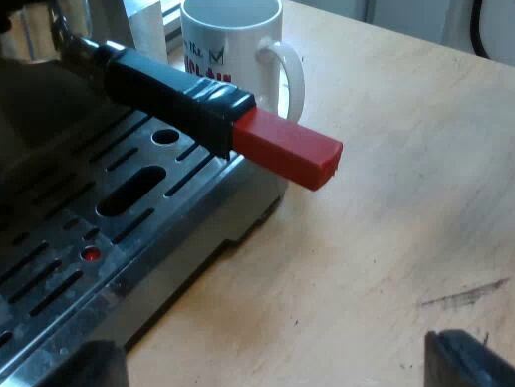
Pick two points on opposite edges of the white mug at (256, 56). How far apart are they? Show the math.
Real size ~ 9.3 cm
Opposite edges: (185, 56), (298, 56)
Size in the image = 298 - 185 = 113 px
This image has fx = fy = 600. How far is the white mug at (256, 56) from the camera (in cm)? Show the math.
Distance from the camera = focal length * real size / size in the image = 600 * 9.3 / 113 = 49.4 cm
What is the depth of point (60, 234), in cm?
35.1
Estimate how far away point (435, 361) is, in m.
0.110
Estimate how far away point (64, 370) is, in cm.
10.2
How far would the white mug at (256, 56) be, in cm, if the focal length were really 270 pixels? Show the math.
Distance from the camera = focal length * real size / size in the image = 270 * 9.3 / 113 = 22.2 cm
